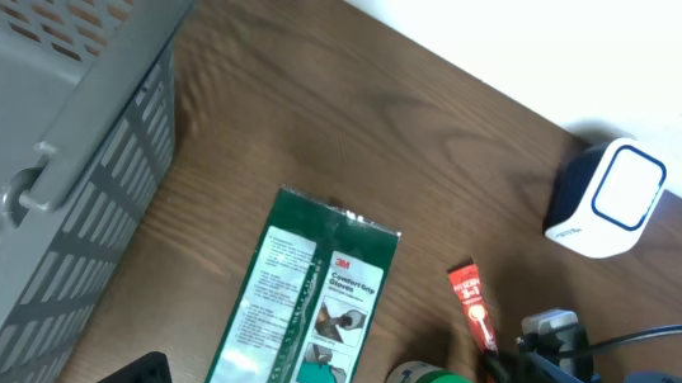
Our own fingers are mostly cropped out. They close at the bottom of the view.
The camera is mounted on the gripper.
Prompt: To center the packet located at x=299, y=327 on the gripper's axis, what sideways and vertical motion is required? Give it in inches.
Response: Aligning the claw with the packet located at x=299, y=327 in the tool frame takes 1.6 inches left and 7.6 inches down.

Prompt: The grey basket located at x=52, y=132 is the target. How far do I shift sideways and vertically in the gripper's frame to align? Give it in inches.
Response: The gripper should go 3.8 inches left and 1.6 inches up.

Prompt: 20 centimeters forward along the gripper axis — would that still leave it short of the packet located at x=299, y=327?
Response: yes

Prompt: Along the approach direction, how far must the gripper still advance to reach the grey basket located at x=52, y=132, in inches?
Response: 2.6 inches or so.

